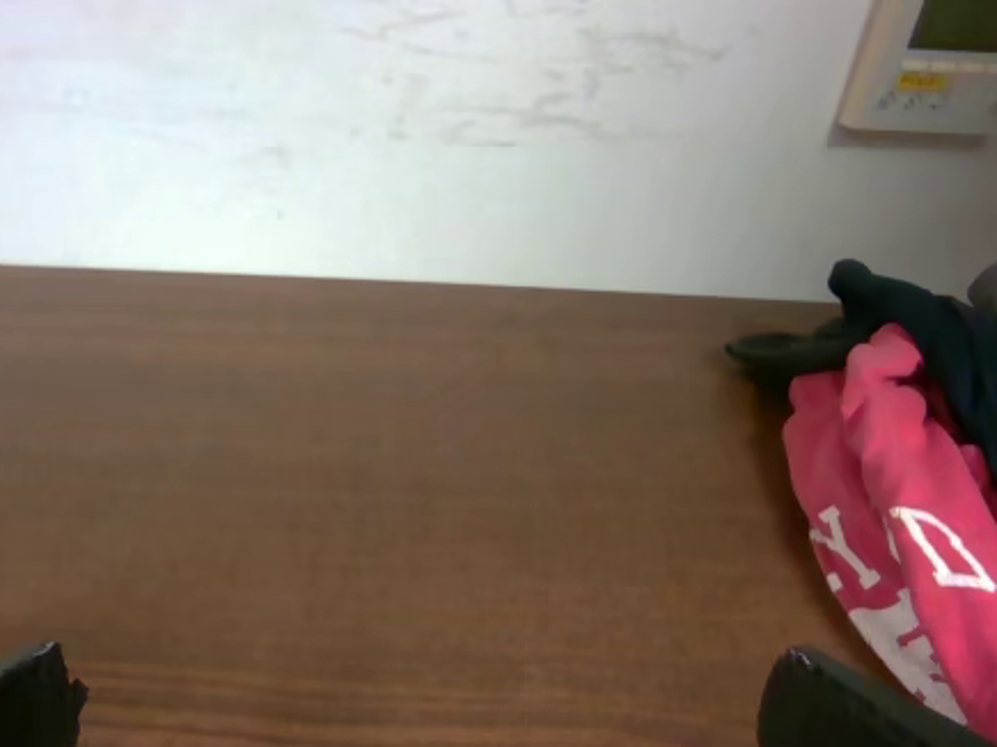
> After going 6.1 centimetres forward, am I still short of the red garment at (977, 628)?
Yes
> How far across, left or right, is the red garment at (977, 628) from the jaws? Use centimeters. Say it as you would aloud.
Twenty centimetres to the right
